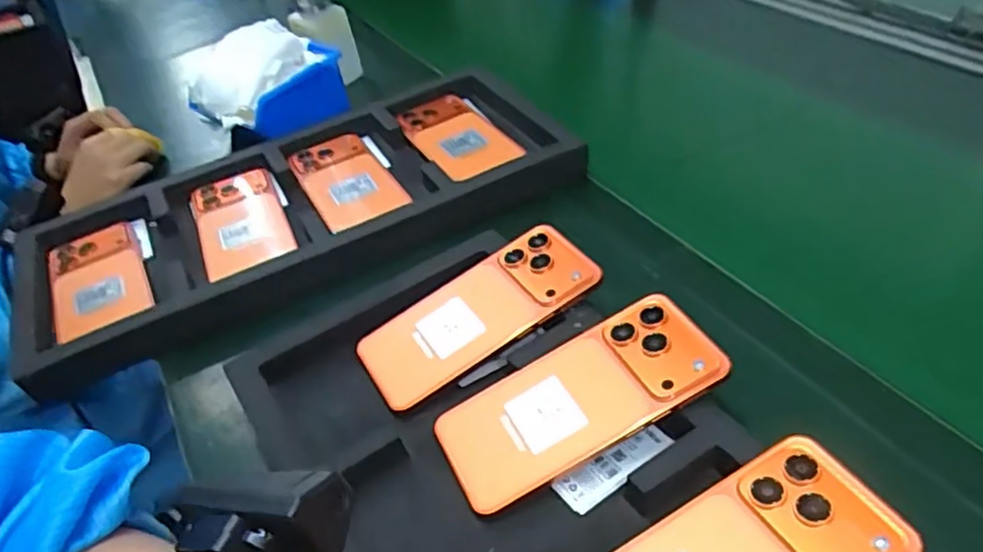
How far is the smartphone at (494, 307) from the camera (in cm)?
45.2
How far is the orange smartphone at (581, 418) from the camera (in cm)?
38.6
